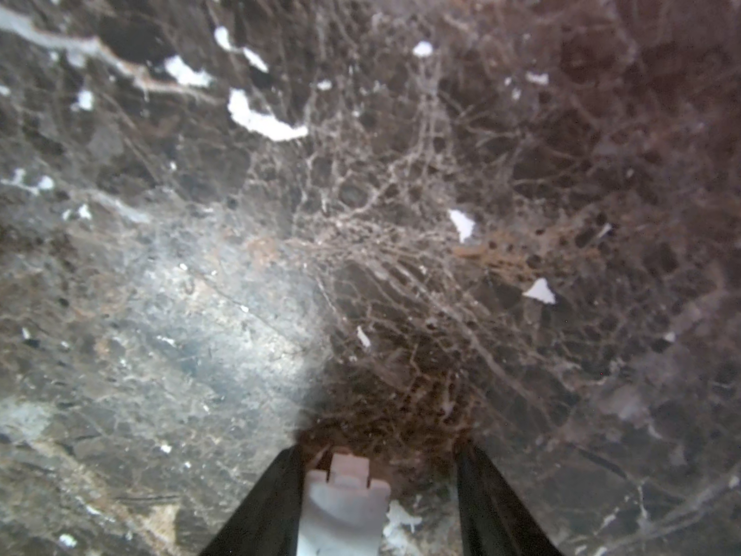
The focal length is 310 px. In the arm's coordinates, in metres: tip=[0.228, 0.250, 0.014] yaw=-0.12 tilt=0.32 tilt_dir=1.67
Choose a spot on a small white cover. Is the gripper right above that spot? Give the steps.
Small white cover: pixel (345, 501)
Going straight down, the gripper lands at: (373, 466)
Error right in the picture ~ -0.007 m
Error up in the picture ~ -0.006 m
Picture right, in the arm's axes = (cos(yaw), sin(yaw)) = (cos(-0.12), sin(-0.12)) = (0.993, -0.120)
Picture up, in the arm's axes = (-sin(yaw), cos(yaw)) = (0.120, 0.993)
Move = error right * picture right + error up * picture up = -0.007 * (0.993, -0.120) + (-0.006) * (0.120, 0.993) = (-0.008, -0.005) m
Goal = tip + move = (0.228, 0.250) + (-0.008, -0.005) = (0.220, 0.245) m
Distance to move = sqrt((-0.008)**2 + (-0.005)**2) = 0.009 m
Lined up (within 0.02 m)? 0.009 < 0.02, so yes
